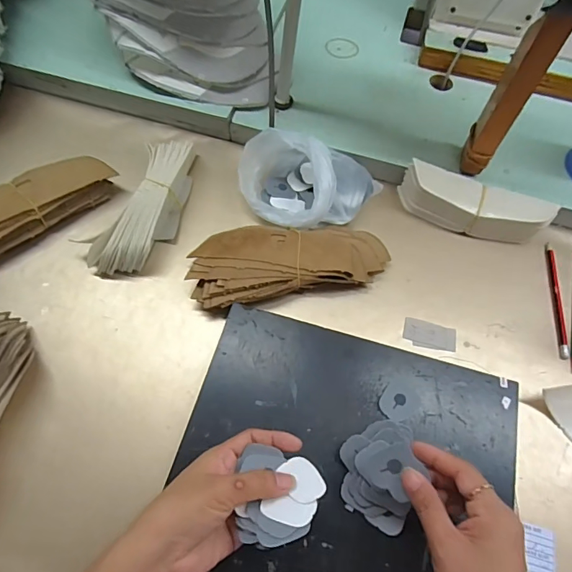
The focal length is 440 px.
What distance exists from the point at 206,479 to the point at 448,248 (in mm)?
382

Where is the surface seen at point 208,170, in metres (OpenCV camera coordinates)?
(-0.101, -0.150, 0.568)

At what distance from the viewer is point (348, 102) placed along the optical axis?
60.0 cm

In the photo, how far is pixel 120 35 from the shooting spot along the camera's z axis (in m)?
0.546

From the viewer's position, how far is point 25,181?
49.9 centimetres

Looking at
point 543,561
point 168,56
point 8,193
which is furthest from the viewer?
point 168,56

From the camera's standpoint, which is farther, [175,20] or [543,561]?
[175,20]

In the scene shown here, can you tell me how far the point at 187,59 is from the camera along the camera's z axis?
553 millimetres

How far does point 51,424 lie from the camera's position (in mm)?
420

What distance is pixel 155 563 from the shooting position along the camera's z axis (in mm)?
289

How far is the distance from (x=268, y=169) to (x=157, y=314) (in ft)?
0.742

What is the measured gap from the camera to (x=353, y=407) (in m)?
0.417

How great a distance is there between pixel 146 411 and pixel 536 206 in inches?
19.09

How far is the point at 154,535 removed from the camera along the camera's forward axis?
0.290m

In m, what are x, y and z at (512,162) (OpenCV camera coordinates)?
(0.291, -0.159, 0.565)

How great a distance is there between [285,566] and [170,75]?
56.1cm

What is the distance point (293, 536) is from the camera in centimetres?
30.9

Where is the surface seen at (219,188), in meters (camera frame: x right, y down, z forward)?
(-0.084, -0.124, 0.561)

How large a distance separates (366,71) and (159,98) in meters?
0.290

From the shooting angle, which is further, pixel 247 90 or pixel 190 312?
pixel 247 90

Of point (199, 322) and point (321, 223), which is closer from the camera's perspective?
point (199, 322)

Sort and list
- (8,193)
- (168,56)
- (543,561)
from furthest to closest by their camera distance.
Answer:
(168,56) → (8,193) → (543,561)

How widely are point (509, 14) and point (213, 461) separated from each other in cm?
67.5
